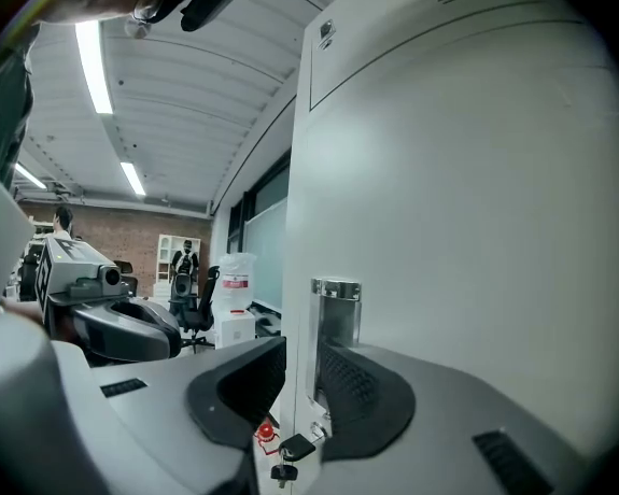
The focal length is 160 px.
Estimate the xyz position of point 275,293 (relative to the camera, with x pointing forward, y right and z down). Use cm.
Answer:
(163.2, -35.8, 47.6)

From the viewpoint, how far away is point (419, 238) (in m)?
0.083

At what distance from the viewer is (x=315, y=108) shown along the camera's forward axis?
5.62 inches

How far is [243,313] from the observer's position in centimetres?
116.0

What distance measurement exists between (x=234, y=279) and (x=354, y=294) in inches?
46.92

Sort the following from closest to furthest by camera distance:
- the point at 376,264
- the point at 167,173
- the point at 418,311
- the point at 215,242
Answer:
the point at 418,311 < the point at 376,264 < the point at 167,173 < the point at 215,242

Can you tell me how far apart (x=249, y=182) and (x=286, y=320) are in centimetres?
268.7

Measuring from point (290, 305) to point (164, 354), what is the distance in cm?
10.5

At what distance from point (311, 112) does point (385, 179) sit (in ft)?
0.387

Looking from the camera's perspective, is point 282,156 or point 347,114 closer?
point 347,114

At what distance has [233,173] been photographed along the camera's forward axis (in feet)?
7.527

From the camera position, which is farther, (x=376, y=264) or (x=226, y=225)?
(x=226, y=225)

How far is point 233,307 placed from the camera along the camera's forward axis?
1129 millimetres

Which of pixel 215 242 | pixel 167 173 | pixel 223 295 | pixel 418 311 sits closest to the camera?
pixel 418 311

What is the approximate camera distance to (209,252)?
3705 millimetres

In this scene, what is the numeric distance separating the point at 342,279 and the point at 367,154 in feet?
0.308

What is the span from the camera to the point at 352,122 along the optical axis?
0.396ft

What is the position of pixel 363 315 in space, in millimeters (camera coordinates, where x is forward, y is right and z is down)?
(97, 35, 44)

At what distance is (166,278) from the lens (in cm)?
292.5

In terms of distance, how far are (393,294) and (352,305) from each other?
0.029 metres

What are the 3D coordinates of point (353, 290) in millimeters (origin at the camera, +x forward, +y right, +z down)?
(102, 29, 27)

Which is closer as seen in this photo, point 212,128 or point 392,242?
point 392,242

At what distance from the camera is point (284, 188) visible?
5.934 ft
